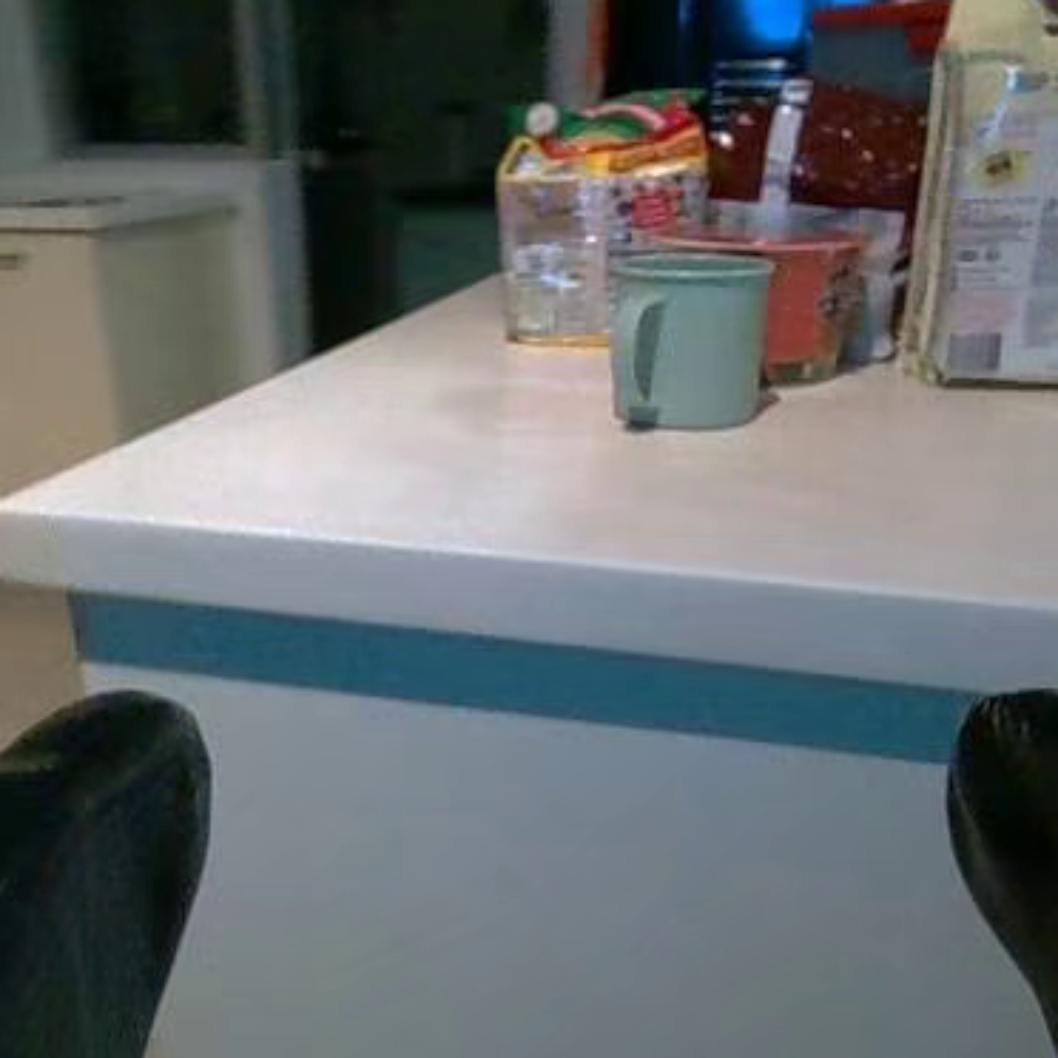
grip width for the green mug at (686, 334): 3.0in.
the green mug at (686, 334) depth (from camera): 21.9in.
